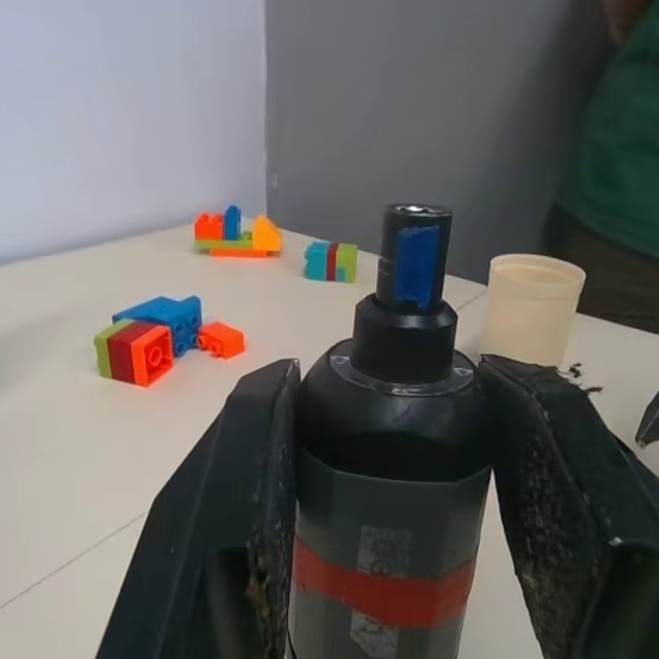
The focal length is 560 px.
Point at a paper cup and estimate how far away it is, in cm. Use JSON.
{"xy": [522, 337], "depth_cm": 38.3}
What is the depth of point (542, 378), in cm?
8.1
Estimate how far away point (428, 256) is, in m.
0.081
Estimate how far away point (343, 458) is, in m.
0.083
